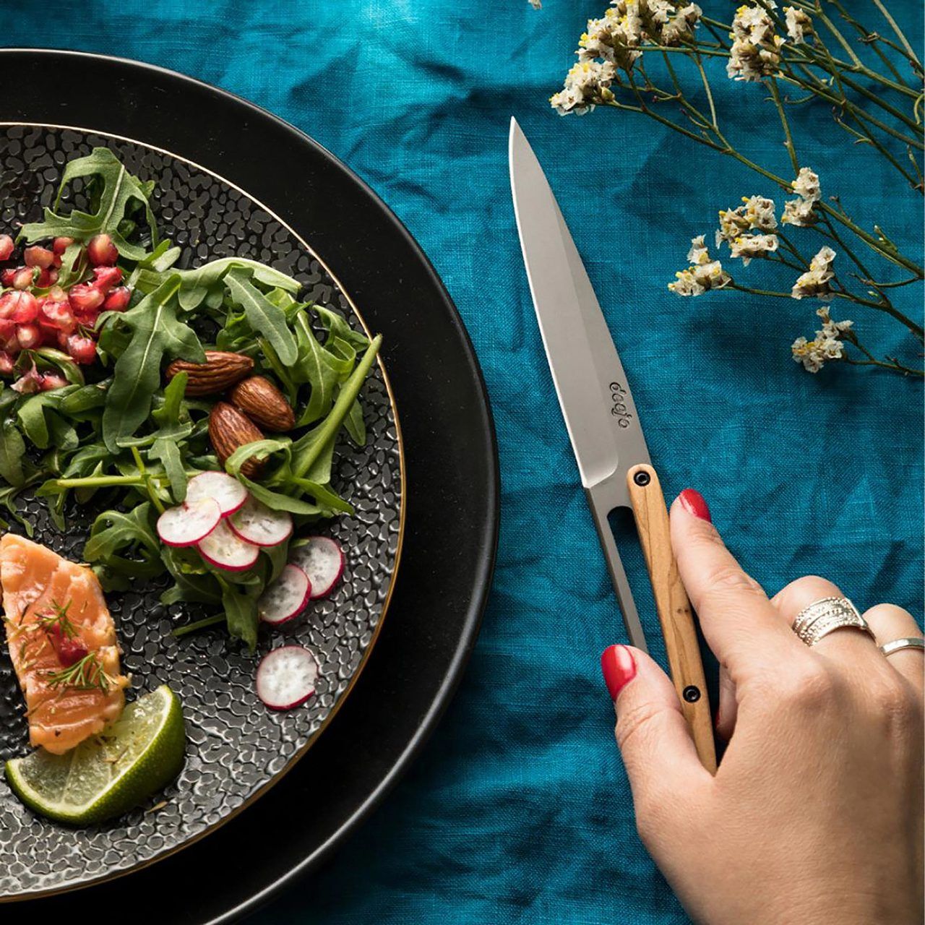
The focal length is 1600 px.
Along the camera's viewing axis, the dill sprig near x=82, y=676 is 444 mm out.
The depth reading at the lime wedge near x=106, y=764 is 448 mm.
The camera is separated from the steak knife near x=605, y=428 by 491 mm.
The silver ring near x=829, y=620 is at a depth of 444 mm.
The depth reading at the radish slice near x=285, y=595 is 454 mm.
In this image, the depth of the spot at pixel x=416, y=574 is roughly 472 mm.
